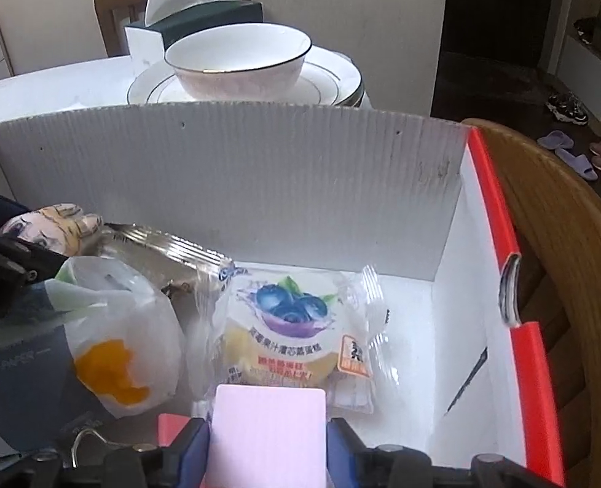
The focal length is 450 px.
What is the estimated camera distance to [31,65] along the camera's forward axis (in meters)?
1.198

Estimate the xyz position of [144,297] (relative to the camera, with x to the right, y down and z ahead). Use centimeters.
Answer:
(-6.1, 2.0, 17.2)

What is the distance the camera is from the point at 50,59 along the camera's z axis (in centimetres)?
119.2

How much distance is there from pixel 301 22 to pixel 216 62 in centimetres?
91.0

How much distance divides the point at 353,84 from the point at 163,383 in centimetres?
28.9

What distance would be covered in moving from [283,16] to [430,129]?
1102 mm

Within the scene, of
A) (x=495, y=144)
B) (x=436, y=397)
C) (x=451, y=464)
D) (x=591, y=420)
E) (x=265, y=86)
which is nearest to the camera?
(x=451, y=464)

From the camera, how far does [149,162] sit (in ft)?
0.788

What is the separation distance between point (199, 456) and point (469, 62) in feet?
9.667

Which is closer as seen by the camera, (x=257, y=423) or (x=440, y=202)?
(x=257, y=423)

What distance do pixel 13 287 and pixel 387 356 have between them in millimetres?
182

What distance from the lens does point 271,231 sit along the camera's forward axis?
10.42 inches

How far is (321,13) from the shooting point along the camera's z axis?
1.138 m

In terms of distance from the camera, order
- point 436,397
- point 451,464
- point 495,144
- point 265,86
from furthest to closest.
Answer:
point 495,144, point 265,86, point 436,397, point 451,464

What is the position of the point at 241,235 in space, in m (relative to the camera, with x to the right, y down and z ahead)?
(-0.035, -0.005, 0.269)

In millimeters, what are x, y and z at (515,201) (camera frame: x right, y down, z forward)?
(190, -43, 375)

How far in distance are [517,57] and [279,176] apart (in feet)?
9.880

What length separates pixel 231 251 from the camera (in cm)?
27.8

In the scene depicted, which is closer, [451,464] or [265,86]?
[451,464]

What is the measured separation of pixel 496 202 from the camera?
16.3 centimetres

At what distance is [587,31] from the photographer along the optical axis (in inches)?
81.29

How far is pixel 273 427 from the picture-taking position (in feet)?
0.452
